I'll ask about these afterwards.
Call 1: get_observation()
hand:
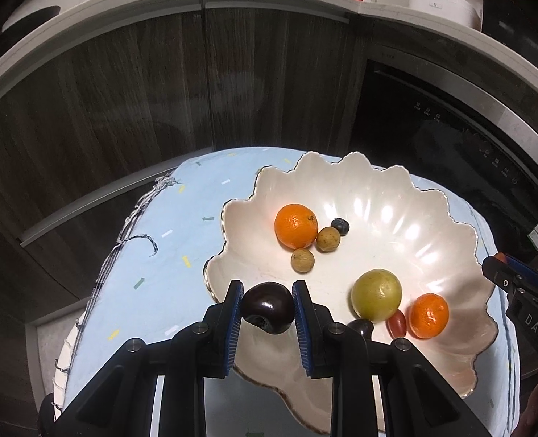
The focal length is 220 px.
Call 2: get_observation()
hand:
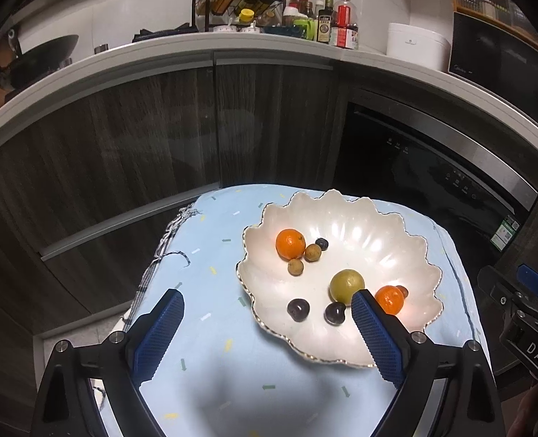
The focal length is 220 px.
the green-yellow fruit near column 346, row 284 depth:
257 mm.
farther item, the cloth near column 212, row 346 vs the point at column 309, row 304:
The point at column 309, row 304.
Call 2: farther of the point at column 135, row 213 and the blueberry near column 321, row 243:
The point at column 135, row 213.
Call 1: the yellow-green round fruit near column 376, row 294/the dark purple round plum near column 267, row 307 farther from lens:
The yellow-green round fruit.
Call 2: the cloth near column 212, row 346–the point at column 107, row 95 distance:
474 mm.
